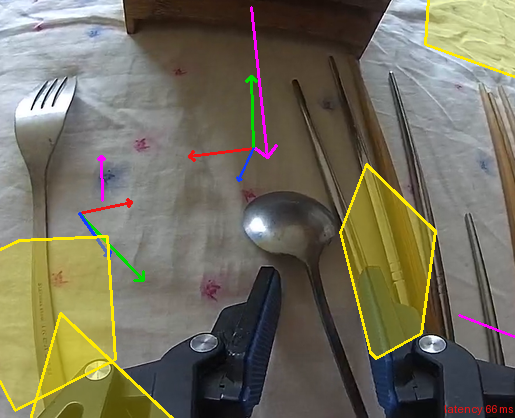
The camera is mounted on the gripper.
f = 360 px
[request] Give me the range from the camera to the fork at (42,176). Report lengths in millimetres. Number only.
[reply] 128
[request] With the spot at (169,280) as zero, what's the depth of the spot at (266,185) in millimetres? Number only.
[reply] 22
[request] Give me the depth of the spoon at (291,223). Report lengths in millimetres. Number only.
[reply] 135
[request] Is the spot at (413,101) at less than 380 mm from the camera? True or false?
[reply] True.
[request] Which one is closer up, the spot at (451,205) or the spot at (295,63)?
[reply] spot at (451,205)
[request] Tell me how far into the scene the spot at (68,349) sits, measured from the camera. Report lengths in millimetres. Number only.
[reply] 107
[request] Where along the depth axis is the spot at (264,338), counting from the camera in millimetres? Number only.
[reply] 93
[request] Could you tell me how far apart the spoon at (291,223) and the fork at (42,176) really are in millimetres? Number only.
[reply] 103
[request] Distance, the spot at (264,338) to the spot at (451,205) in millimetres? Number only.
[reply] 117
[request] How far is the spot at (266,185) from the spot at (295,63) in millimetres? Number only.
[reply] 78
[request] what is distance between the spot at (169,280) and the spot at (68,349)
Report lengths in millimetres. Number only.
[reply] 46
